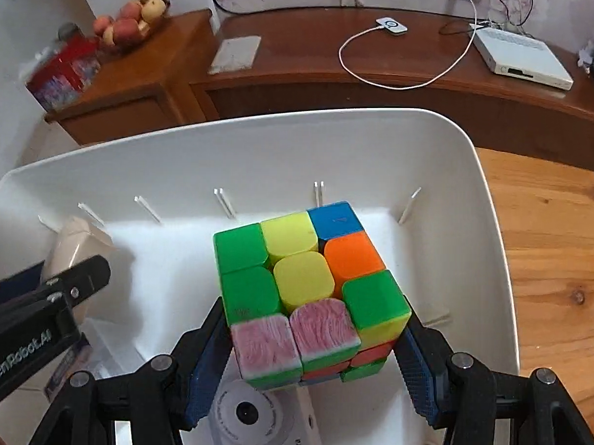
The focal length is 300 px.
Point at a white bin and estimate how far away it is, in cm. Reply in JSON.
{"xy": [480, 221], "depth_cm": 10.5}
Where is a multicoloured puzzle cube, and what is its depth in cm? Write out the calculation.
Location: (304, 284)
Endpoints: (227, 320), (394, 279)
Size in pixels = sqrt((394 - 227)**2 + (320 - 279)**2) = 172 px
True size ~ 5.4 cm
Depth = focal length * true size / size in pixels = 300 * 5.4 / 172 = 9.4 cm
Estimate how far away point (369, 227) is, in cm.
19.0
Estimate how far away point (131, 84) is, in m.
0.580
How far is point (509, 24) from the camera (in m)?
0.737
